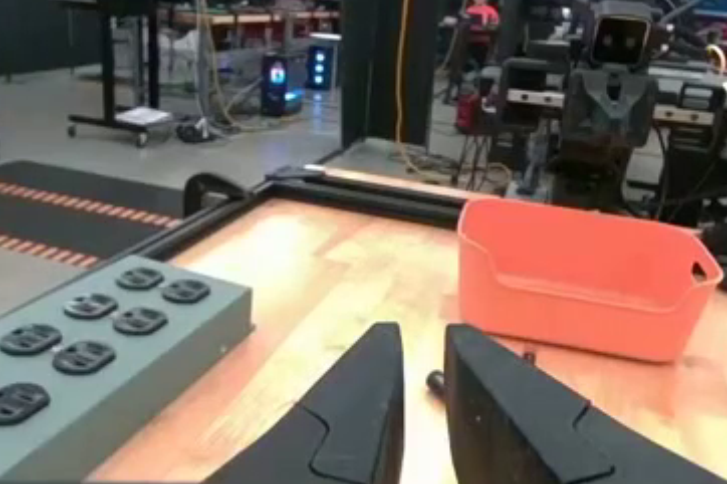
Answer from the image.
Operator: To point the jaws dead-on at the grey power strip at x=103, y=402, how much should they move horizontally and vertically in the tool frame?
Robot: The sideways and vertical offset from the gripper's axis to the grey power strip at x=103, y=402 is 15.4 cm to the left and 14.3 cm down.
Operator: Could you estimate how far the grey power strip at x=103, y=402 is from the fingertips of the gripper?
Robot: Straight-line range from the fingertips to the grey power strip at x=103, y=402: 28.7 cm.
